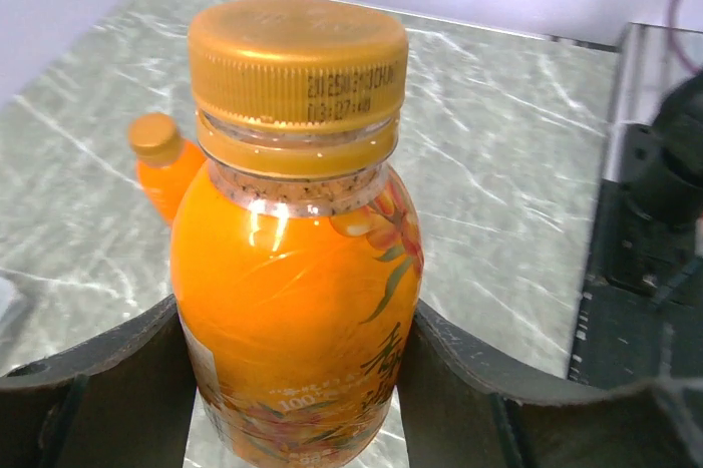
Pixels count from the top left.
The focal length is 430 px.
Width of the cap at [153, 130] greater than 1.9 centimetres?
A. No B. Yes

B

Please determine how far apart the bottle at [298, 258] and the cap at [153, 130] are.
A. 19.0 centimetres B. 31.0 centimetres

B

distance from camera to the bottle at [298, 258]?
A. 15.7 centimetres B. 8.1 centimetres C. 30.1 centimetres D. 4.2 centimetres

B

